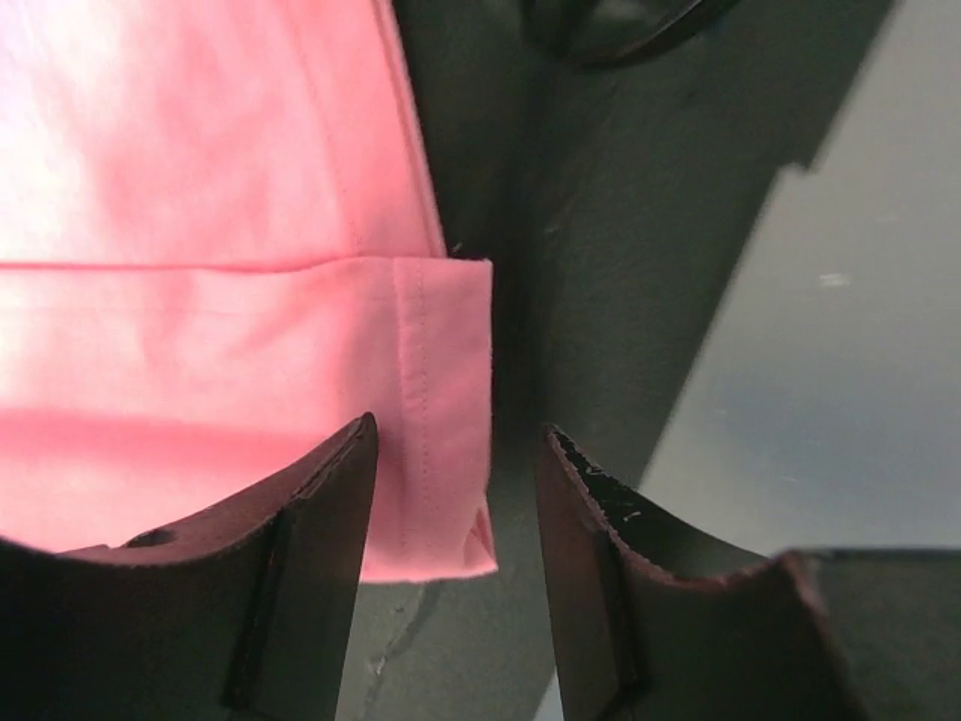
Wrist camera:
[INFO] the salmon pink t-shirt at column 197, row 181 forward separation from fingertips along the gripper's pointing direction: 3.6 centimetres
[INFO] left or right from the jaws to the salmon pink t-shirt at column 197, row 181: left
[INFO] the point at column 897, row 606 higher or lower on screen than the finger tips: lower
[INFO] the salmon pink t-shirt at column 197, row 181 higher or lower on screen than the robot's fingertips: higher
